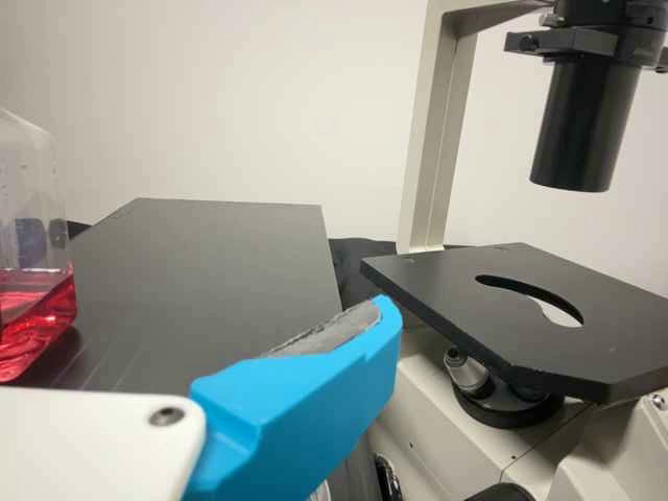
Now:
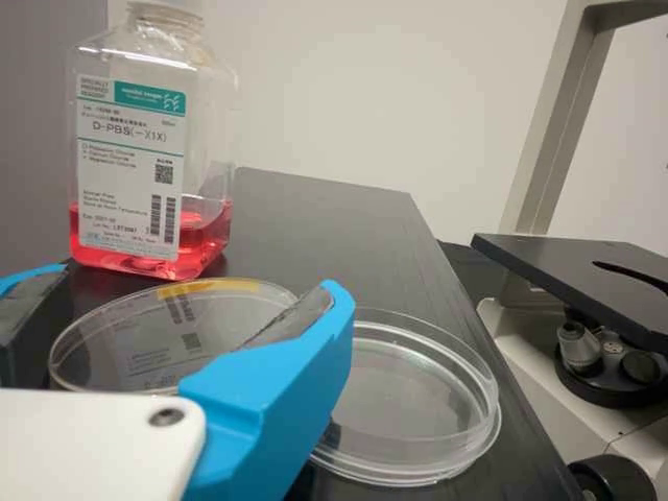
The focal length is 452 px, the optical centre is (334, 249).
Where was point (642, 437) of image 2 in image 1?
[533, 460]
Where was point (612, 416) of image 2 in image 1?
[506, 438]
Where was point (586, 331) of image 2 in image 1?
[468, 357]
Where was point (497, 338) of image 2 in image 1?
[401, 360]
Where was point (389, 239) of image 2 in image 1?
[280, 272]
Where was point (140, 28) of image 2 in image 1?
out of view
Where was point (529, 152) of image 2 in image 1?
[413, 164]
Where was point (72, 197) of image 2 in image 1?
out of view
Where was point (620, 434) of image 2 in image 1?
[513, 458]
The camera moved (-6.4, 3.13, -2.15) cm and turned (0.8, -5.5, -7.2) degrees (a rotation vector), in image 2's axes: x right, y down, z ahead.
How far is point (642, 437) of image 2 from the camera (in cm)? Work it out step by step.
Match in image 1: (533, 460)
Lens distortion: small
Corrected for the turn = (533, 460) rotated by (-0.8, 5.5, 7.2) degrees = (558, 505)
Disparity in x = 558 - 642 = -84 px
Pixels from centre = 558 - 334 = 224 px
Depth = (focal length * move right - pixels from centre * move ahead) / disparity = (452 * (-6.4) - 224 * (-2.15)) / (-84) = (-2892.8 - (-481.6)) / (-84) = -2411.2 / (-84) = 28.7 cm
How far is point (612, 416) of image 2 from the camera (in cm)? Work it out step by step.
Match in image 1: (506, 438)
Lens distortion: small
Corrected for the turn = (506, 438) rotated by (-0.8, 5.5, 7.2) degrees = (532, 477)
Disparity in x = 532 - 612 = -80 px
Pixels from centre = 532 - 334 = 198 px
Depth = (focal length * move right - pixels from centre * move ahead) / disparity = (452 * (-6.4) - 198 * (-2.15)) / (-80) = (-2892.8 - (-425.7)) / (-80) = -2467.1 / (-80) = 30.8 cm
